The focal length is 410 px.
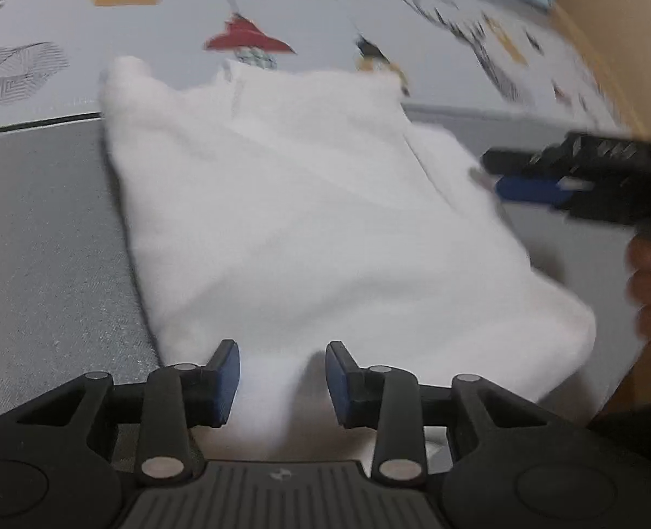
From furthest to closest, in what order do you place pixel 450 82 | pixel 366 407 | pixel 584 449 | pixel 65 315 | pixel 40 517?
1. pixel 450 82
2. pixel 65 315
3. pixel 366 407
4. pixel 584 449
5. pixel 40 517

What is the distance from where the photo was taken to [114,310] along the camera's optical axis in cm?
18.1

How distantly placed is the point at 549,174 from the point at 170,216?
216 mm

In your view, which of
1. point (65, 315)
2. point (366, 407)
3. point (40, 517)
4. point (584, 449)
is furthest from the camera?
point (65, 315)

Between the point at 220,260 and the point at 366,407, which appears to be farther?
the point at 220,260

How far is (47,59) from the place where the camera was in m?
0.206

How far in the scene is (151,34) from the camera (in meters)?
0.253

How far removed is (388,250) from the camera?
209mm

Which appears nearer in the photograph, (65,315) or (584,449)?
(584,449)

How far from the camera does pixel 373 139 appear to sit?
24.2 cm

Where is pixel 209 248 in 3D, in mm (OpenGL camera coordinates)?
(-52, 7, -176)

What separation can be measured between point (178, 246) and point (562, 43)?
113.9 cm

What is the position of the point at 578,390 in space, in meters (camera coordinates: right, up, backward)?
(0.244, -0.120, -0.317)

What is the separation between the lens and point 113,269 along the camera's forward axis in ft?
0.616

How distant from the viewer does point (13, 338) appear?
0.493 ft

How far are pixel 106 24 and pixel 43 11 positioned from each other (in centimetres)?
6.2

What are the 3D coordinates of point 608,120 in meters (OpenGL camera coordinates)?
(0.690, 0.333, -0.752)

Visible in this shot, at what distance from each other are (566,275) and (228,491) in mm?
422

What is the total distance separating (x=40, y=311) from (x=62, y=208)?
0.058 metres

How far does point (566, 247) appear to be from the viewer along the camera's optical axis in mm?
399

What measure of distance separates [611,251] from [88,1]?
0.675m

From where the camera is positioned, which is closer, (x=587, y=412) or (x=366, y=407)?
(x=366, y=407)

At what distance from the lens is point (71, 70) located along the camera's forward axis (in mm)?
212
